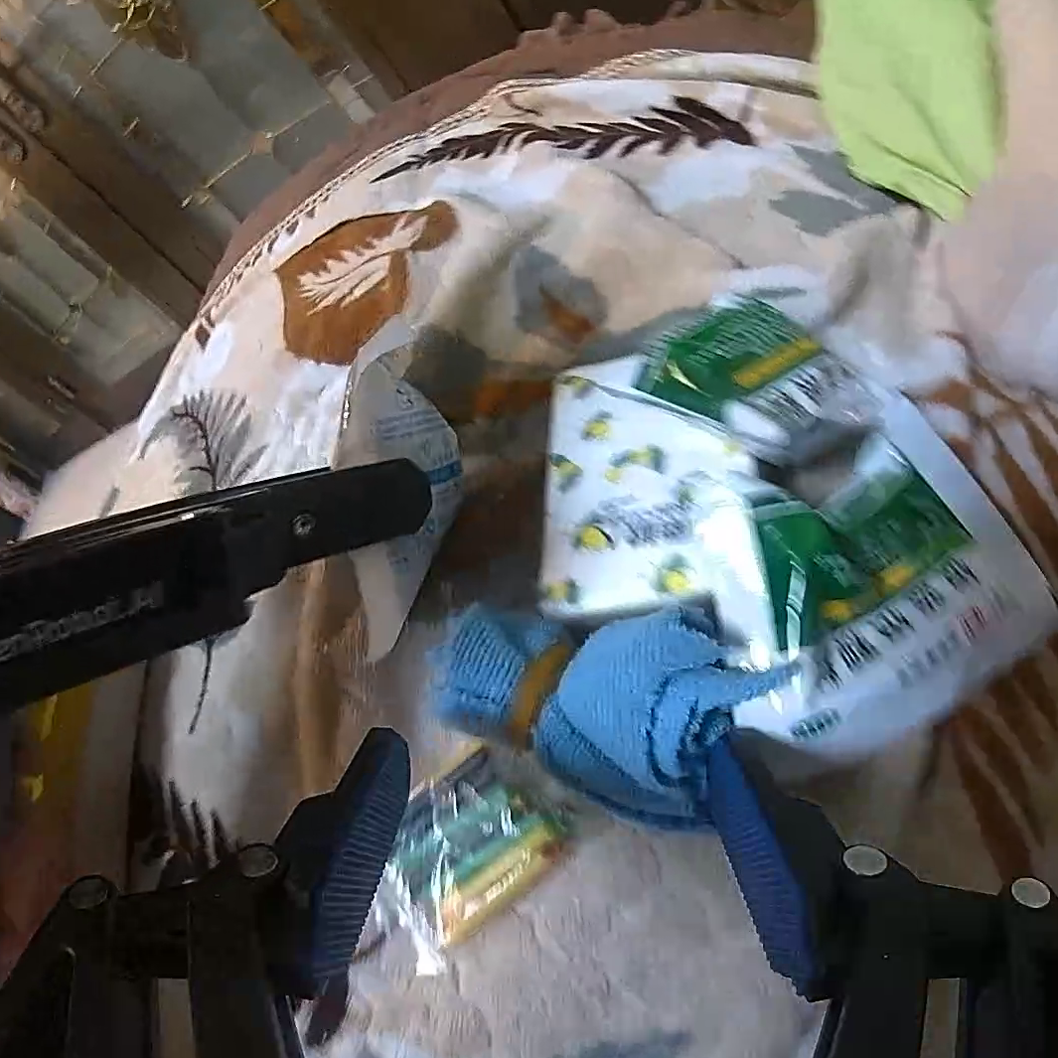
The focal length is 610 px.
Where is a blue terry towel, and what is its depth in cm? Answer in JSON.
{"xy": [637, 707], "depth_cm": 11.2}
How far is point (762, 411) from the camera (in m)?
0.13
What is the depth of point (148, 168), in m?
0.76
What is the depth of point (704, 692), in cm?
11.0
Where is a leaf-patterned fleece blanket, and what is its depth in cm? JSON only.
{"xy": [615, 1035], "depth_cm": 11.3}
